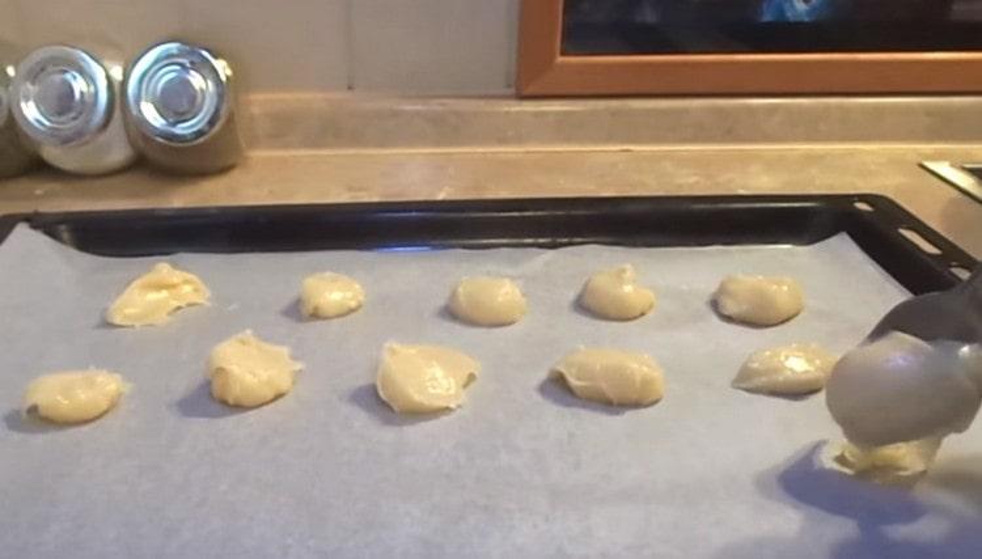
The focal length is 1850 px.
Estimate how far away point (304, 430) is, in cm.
78.3
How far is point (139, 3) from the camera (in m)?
1.008
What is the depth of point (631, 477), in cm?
75.2
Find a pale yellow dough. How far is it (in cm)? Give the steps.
Pixel: (884, 461)
Edge pixels: (822, 461), (934, 460)
Size in pixels = √((934 - 822)² + (461 - 460)²) = 112 px
True size ≈ 4.5 cm
Distance = focal length × true size / size in pixels = 1850 × 4.5 / 112 = 74.3 cm
